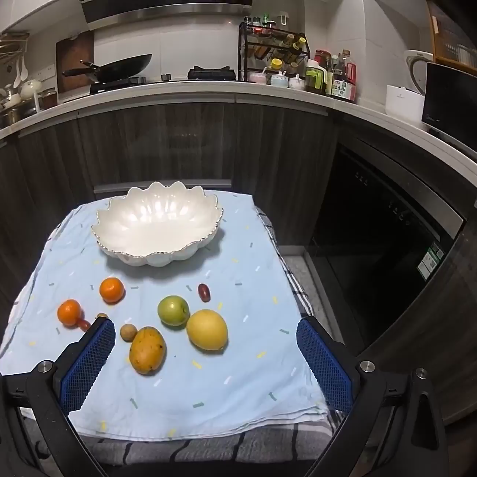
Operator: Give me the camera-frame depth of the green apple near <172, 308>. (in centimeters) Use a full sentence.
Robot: From the lens, the green apple near <172, 308> is about 32.1 cm away.
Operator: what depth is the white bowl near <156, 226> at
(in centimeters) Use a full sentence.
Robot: The distance between the lens and the white bowl near <156, 226> is 53.4 cm.
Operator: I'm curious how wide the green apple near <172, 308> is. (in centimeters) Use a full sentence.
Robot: The green apple near <172, 308> is roughly 4.6 cm across.
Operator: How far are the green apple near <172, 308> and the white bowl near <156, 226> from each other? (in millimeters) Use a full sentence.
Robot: Measured in 3D, the distance from the green apple near <172, 308> to the white bowl near <156, 226> is 267 mm.
